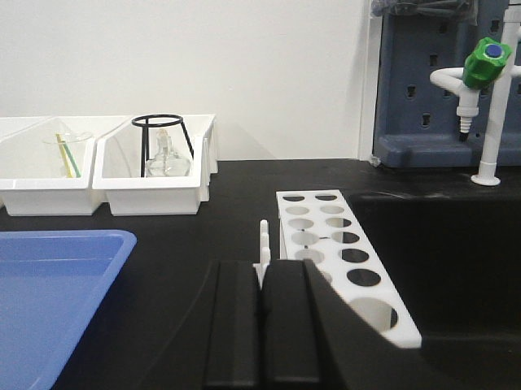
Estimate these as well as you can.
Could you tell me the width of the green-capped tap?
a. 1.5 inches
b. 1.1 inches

a

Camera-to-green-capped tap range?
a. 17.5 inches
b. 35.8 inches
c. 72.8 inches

a

